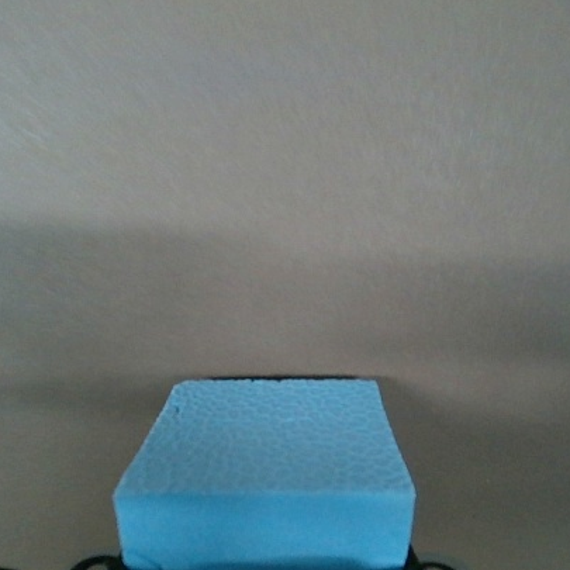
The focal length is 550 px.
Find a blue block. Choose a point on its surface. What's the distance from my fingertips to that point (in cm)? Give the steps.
Where the fingertips would meet: at (276, 544), depth ≈ 16.4 cm
Blue block: at (265, 497), depth ≈ 10.9 cm
Forward = object depth - fingertip depth = 10.9 - 16.4 = -5.5 cm
Right of the fingertips ≈ 0.1 cm
Down from the fingertips ≈ -3.0 cm
Distance = √(forward² + right² + down²) = √((-5.5)² + 0.1² + (-3.0)²) = 6.3 cm
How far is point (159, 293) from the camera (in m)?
0.149
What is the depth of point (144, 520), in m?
0.108
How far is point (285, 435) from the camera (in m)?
0.129
